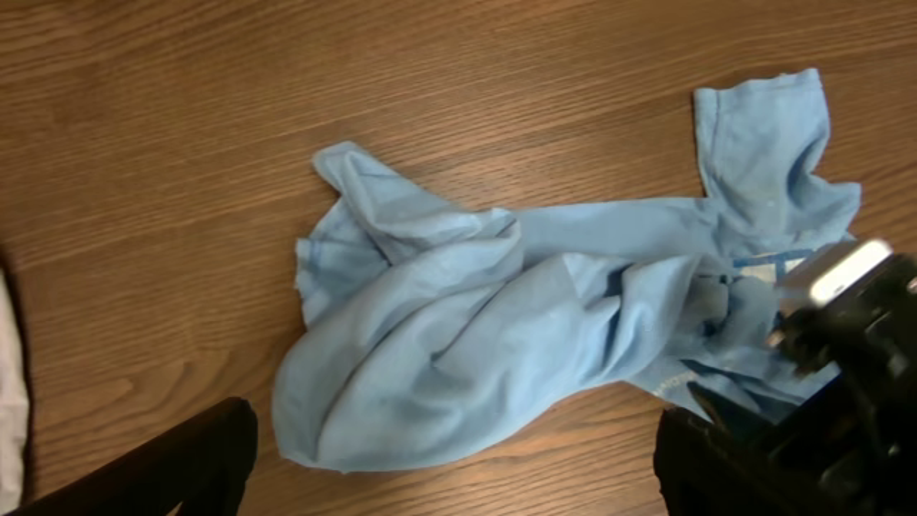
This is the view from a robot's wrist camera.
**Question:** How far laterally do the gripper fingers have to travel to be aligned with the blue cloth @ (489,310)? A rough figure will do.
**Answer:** Right 0.02 m

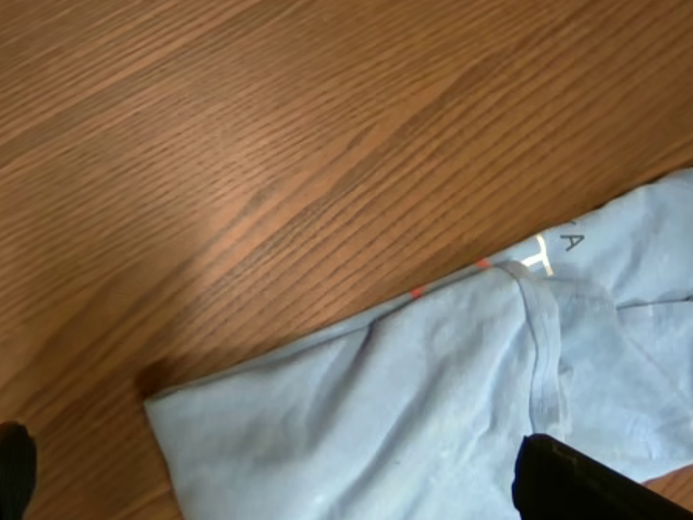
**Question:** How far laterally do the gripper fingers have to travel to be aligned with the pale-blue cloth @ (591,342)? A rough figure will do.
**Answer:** Right 0.20 m

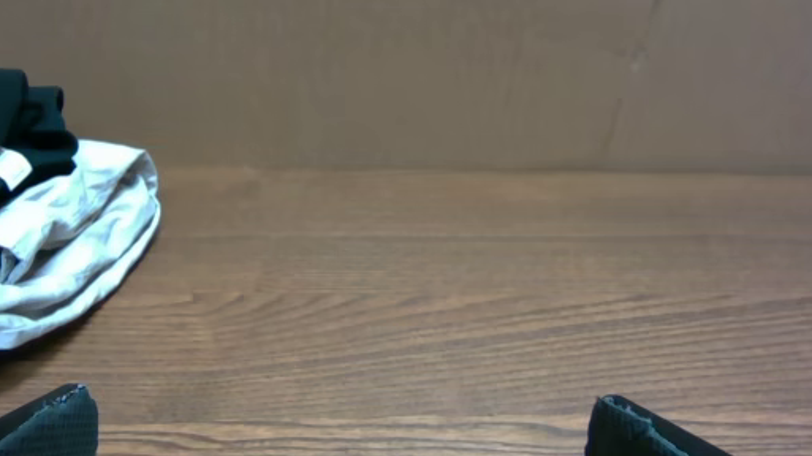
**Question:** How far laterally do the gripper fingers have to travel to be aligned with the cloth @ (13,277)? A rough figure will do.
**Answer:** Left 0.20 m

